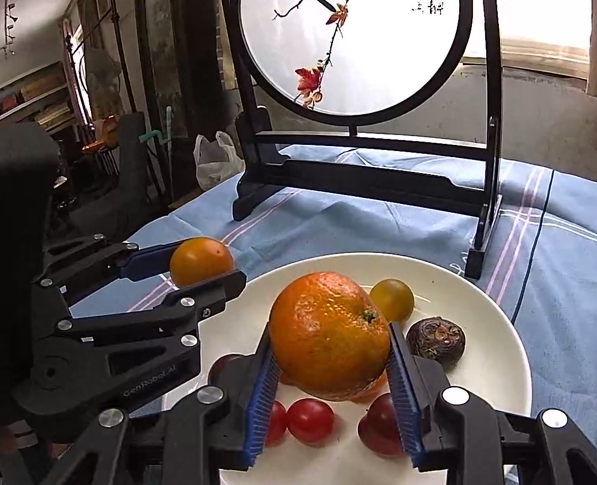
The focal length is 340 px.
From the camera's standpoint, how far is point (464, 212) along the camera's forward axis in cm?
34.8

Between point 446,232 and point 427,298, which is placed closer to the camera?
point 427,298

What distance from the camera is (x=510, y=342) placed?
0.634ft

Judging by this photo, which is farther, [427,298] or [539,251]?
[539,251]

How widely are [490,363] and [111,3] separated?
253.4 centimetres

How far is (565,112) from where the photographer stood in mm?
677

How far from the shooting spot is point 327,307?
0.102 meters

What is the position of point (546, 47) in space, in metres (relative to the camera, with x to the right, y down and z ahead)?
(0.671, -0.556, 0.640)

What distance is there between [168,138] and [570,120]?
1773mm

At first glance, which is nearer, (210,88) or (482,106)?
(482,106)

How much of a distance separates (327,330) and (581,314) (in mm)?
276

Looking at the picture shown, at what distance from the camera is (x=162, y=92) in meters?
1.606

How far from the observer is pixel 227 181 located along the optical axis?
0.609m

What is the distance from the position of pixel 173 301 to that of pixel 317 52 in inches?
13.13

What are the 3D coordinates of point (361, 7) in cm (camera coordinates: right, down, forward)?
(6.1, -25.6, 30.0)

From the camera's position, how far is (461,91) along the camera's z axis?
2.879ft

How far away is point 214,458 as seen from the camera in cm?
6.2

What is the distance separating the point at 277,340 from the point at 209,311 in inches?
3.11

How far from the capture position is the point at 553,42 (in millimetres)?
618

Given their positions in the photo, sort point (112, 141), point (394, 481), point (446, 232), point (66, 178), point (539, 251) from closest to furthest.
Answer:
1. point (394, 481)
2. point (539, 251)
3. point (446, 232)
4. point (112, 141)
5. point (66, 178)

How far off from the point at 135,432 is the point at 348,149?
0.617m

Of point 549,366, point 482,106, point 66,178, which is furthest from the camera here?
point 66,178

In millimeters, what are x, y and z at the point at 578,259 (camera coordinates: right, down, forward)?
(302, 18, 276)
